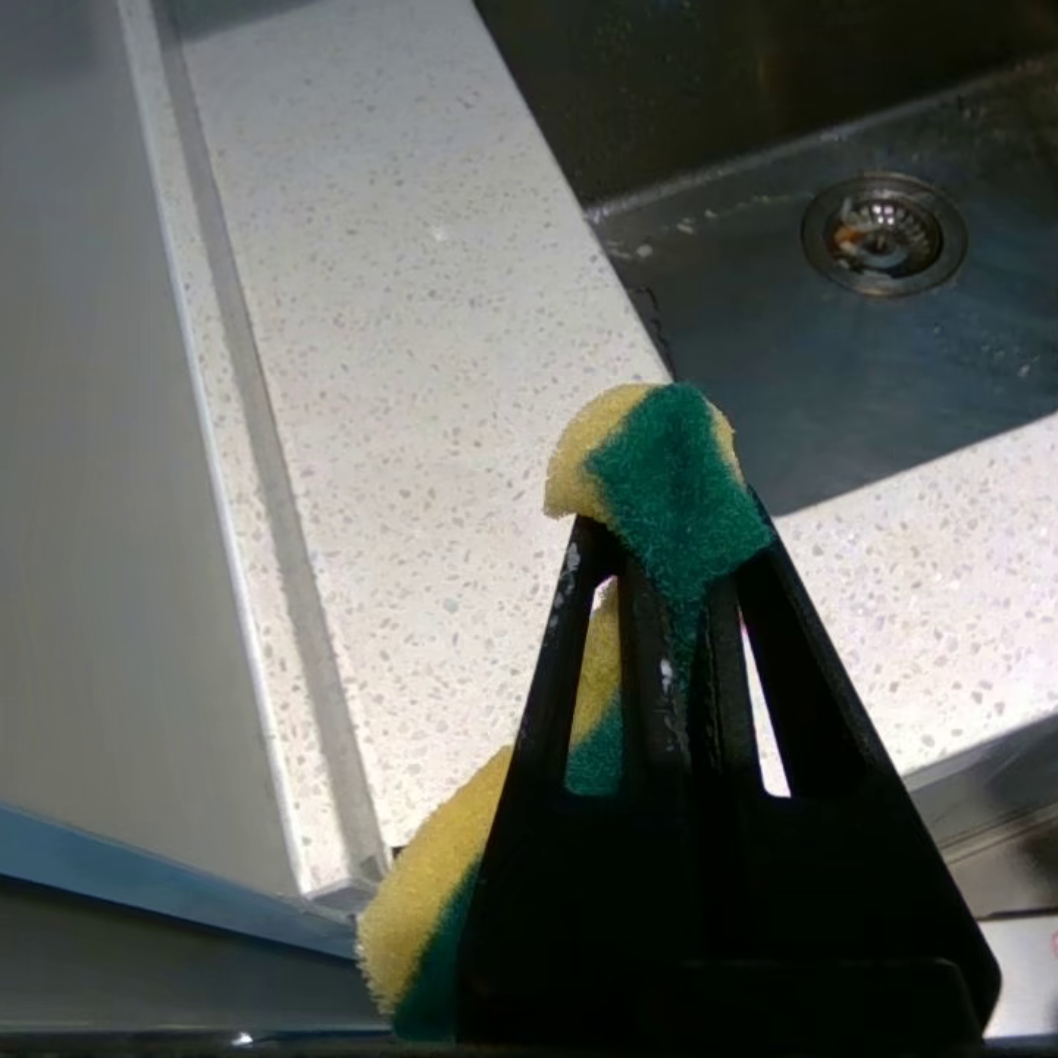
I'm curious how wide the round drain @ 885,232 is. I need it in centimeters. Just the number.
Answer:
11.4
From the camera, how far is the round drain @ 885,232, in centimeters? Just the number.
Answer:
67.4
